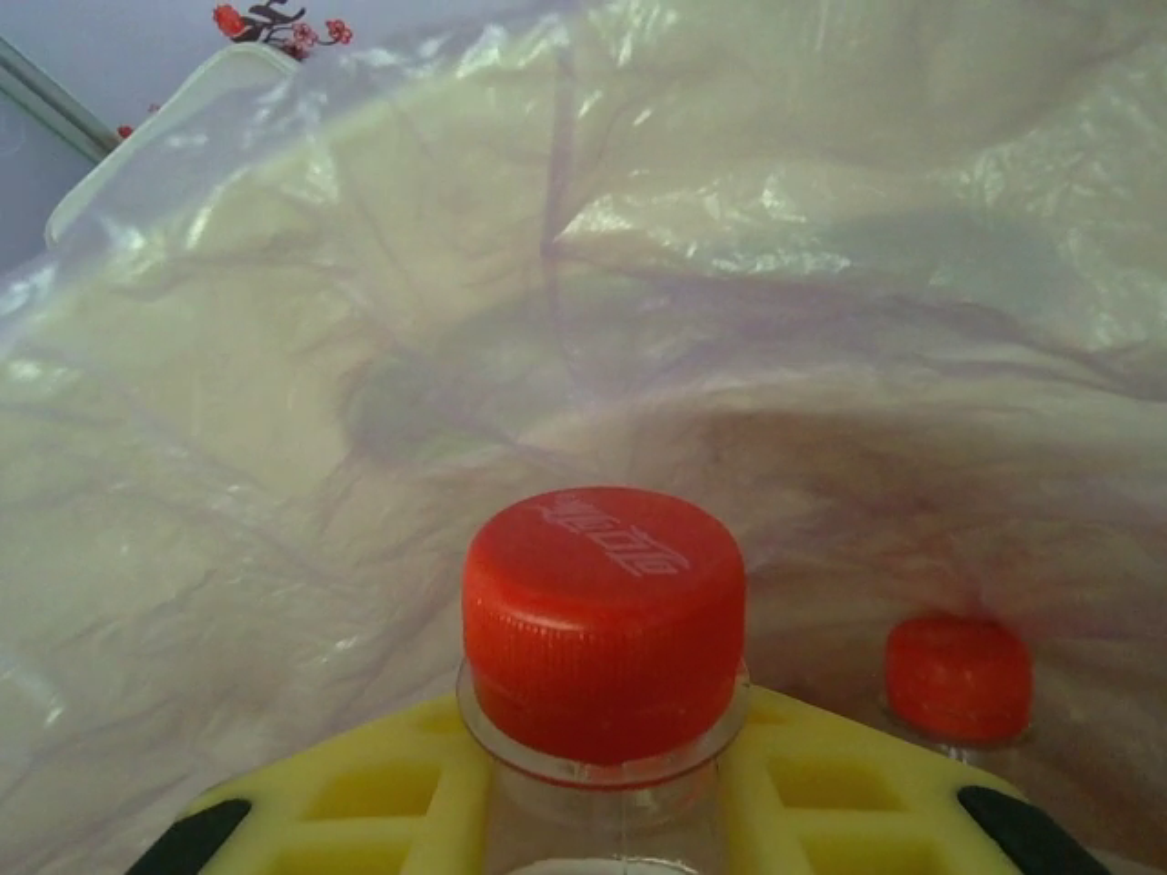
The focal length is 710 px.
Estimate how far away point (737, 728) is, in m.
0.071
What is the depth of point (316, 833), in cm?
6.1
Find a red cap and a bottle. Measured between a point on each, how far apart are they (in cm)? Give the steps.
Red cap: pixel (606, 591), depth ≈ 6.5 cm
Bottle: pixel (606, 691), depth ≈ 6.2 cm
Difference in the image plane ≈ 0.8 cm
Depth difference = 6.5 - 6.2 = 0.3 cm
Straight-line distance = √(difference in the image plane² + depth difference²) = √(0.8² + 0.3²) = 0.9 cm
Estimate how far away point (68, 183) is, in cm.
69.8
